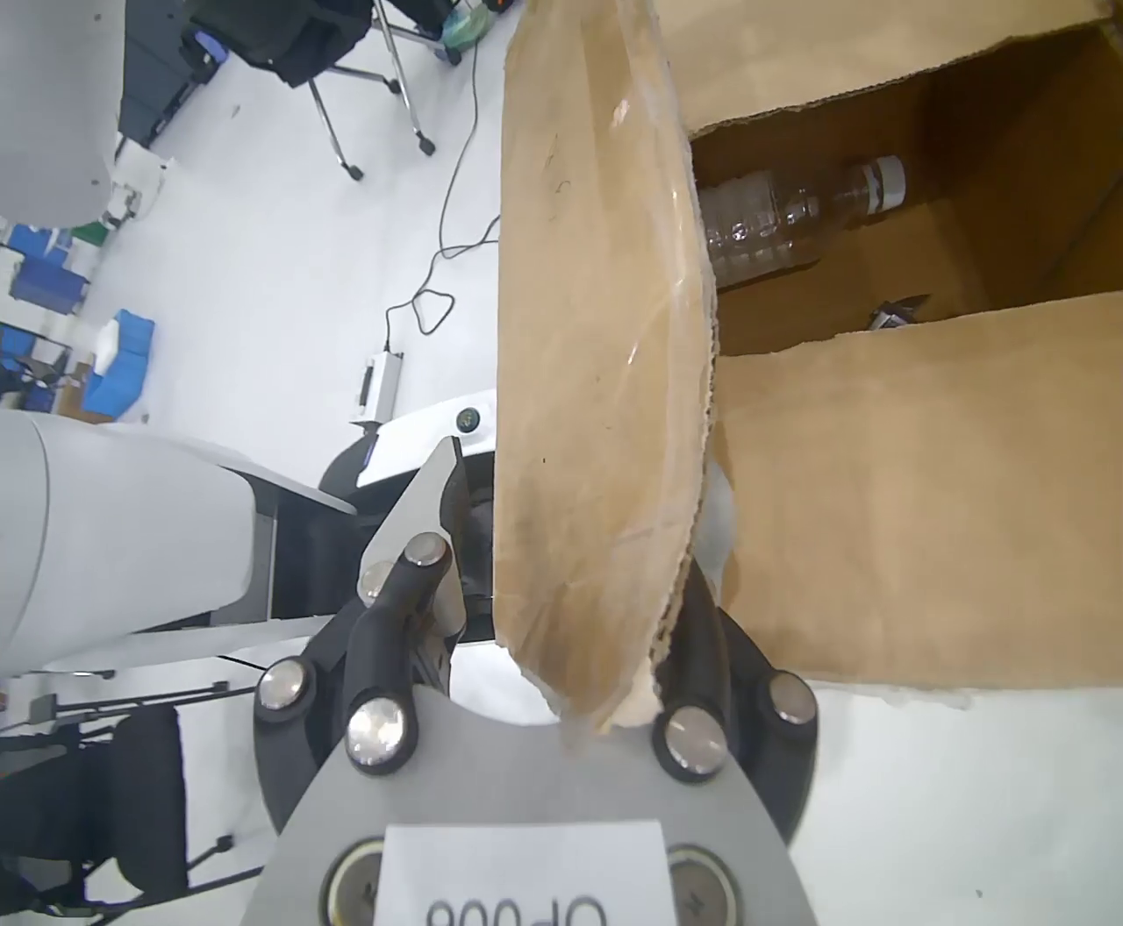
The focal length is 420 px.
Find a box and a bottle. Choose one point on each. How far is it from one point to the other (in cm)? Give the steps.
Box: pixel (930, 483), depth: about 11.0 cm
Bottle: pixel (766, 220), depth: about 27.1 cm
Offset in the image plane: about 16.7 cm
Depth offset = 27.1 - 11.0 = 16.1 cm
Total distance = sqrt(offset in the image plane^2 + depth offset^2) = sqrt(16.7^2 + 16.1^2) = 23.2 cm
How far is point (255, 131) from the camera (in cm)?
242.8
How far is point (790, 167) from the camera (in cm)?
26.2
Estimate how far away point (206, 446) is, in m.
0.458
